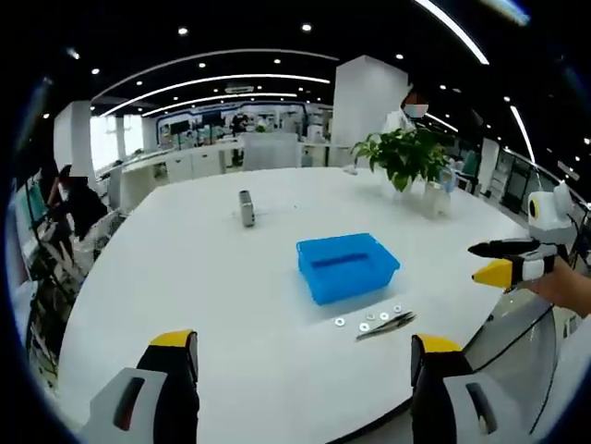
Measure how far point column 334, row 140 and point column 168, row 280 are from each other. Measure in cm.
Looks like 309.3cm.

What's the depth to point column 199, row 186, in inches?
I'd estimate 32.0in.

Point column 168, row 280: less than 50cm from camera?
Yes.

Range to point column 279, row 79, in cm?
Looks like 323.7cm.

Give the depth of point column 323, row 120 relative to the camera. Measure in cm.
384.3cm or so.

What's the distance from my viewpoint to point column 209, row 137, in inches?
Close to 136.2in.

